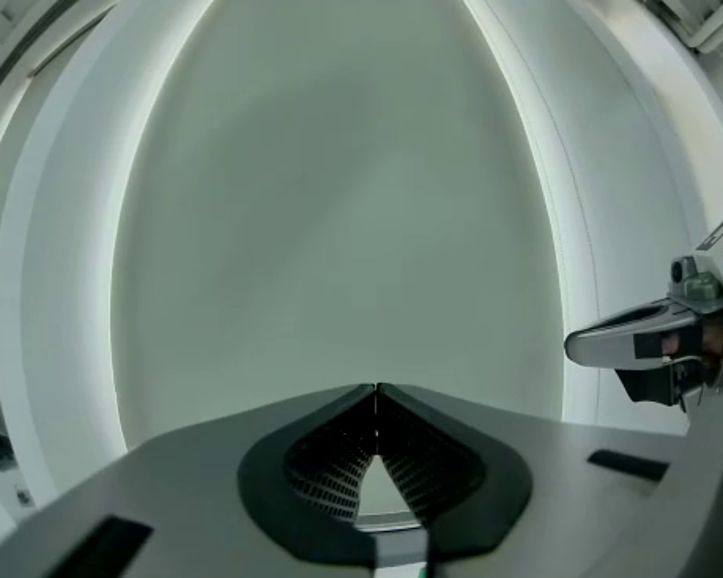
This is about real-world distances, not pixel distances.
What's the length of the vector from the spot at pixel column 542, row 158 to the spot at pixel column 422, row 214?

269 millimetres.

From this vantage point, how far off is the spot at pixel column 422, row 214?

338 millimetres.

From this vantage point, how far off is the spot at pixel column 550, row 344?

324 millimetres.

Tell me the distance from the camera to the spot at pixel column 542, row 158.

327 millimetres.

